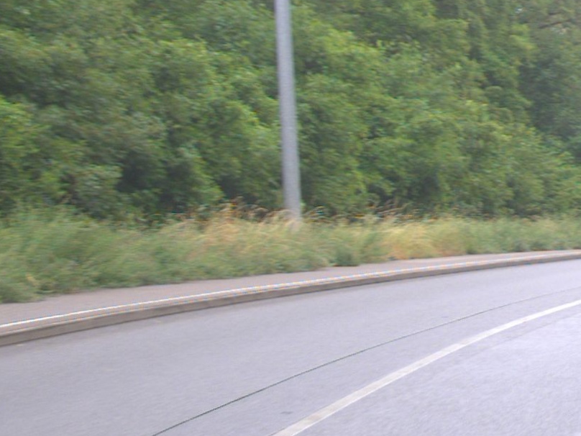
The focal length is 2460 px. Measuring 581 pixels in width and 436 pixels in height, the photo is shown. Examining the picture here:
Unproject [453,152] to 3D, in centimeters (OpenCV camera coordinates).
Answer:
(421, -167, 6361)

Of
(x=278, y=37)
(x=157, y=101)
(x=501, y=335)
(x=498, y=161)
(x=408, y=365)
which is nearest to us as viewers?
(x=408, y=365)

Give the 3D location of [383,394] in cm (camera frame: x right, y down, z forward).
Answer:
(65, 123, 1728)

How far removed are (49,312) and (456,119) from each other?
3796 cm

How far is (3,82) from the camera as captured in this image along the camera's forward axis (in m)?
33.9

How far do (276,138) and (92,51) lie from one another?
11223 mm

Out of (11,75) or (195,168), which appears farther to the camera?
(195,168)

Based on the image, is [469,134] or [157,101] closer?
[157,101]

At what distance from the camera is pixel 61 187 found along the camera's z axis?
3458cm

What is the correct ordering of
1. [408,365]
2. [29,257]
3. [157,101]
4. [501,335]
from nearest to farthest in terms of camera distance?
1. [408,365]
2. [501,335]
3. [29,257]
4. [157,101]

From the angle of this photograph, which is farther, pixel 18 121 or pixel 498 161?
pixel 498 161

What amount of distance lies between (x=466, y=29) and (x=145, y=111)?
33926mm

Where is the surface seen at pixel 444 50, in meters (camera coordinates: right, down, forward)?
(4.56, -4.97, 73.30)

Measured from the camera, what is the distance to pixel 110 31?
40251mm

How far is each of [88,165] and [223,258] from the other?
237 cm

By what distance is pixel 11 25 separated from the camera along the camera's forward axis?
34.4 metres

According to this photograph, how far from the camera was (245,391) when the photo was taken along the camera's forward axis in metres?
17.5

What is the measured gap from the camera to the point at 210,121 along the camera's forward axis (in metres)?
46.4

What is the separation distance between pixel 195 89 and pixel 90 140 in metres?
10.4

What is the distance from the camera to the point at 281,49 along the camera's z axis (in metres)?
53.0

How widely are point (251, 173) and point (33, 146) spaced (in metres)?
16.2

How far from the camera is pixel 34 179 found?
33636mm

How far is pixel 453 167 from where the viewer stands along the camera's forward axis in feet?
209
